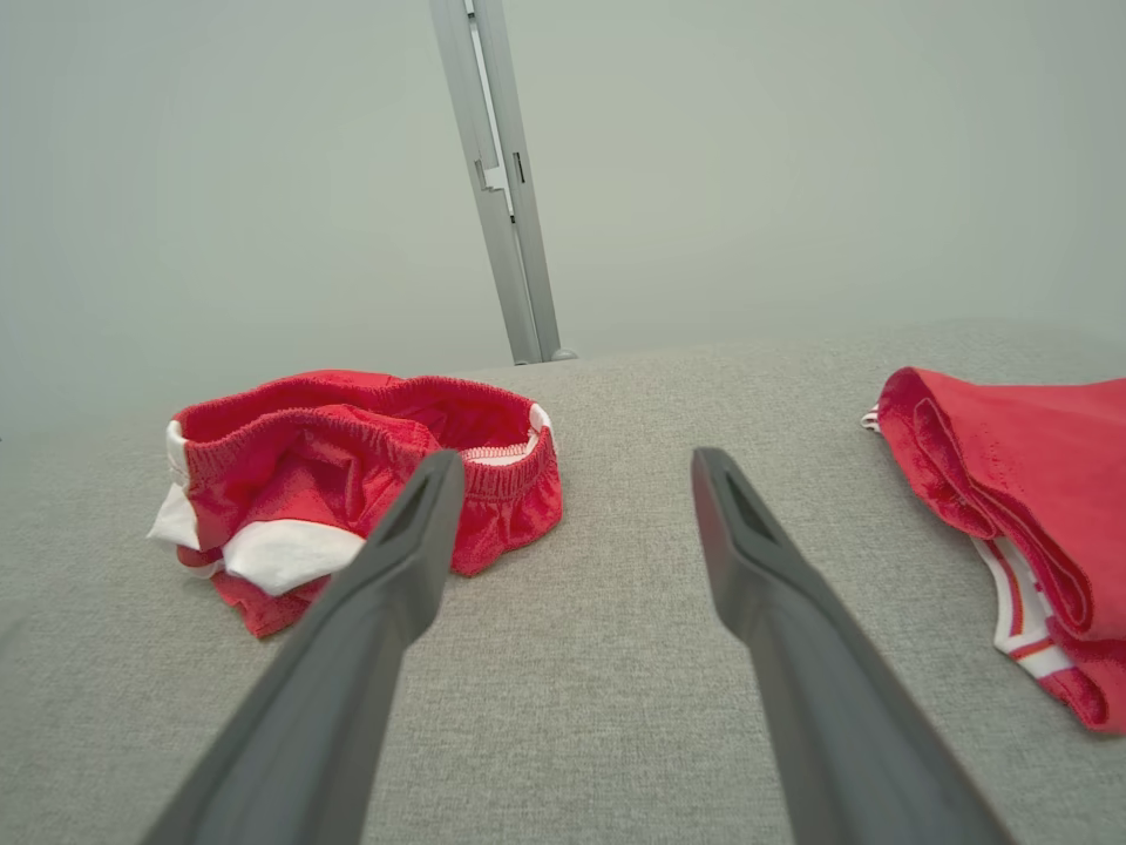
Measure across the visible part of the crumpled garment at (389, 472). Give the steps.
True span ≈ 19.4 cm
Opposite edges: (162, 541), (550, 424)
Span in the image = √((550 − 162)² + (541 − 424)²) = 405 px
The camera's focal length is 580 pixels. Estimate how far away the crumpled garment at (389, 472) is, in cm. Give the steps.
Depth = focal length × true span / span in the image = 580 × 19.4 / 405 = 27.8 cm
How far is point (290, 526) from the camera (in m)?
0.246
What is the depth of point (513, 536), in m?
0.278
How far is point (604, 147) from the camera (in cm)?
68.5
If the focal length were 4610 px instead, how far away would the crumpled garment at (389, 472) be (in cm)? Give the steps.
Depth = focal length × true span / span in the image = 4610 × 19.4 / 405 = 220.8 cm
